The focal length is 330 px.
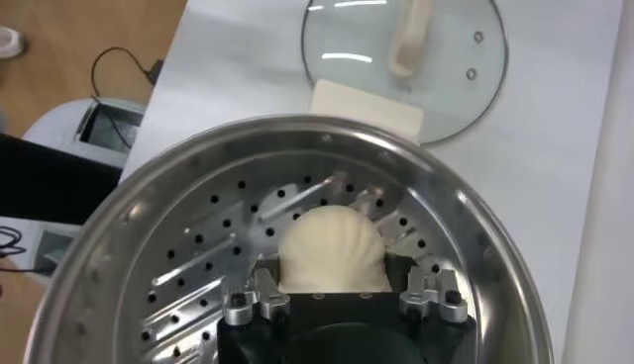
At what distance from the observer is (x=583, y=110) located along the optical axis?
1.423 feet

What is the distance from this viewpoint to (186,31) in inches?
17.59

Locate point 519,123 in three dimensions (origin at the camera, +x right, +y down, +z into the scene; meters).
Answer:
(0.265, -0.086, 0.429)

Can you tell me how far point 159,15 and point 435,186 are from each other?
1377 millimetres

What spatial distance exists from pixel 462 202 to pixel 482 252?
0.121 ft

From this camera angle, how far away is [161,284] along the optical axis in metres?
0.25

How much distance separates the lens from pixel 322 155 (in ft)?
0.83

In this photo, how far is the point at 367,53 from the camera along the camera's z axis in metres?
0.43

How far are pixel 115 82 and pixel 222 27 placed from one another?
97.2 cm

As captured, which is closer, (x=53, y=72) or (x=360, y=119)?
(x=360, y=119)

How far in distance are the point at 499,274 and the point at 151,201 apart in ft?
0.77

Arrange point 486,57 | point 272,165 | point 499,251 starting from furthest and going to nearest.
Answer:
point 486,57
point 272,165
point 499,251

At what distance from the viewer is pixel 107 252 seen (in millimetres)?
216

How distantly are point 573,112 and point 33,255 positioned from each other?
121.5 cm

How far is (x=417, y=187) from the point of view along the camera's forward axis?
231mm

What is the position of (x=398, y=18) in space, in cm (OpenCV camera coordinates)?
(10.7, -22.9, 43.7)

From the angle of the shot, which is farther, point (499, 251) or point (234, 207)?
point (234, 207)

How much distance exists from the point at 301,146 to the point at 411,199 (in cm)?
9.1

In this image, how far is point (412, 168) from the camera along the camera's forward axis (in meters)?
0.21

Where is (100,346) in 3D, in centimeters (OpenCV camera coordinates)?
(-15.6, 11.3, 22.9)

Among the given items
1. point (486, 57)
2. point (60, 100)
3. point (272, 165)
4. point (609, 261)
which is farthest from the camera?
point (60, 100)

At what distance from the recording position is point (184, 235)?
0.851ft

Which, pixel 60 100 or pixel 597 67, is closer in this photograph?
pixel 597 67
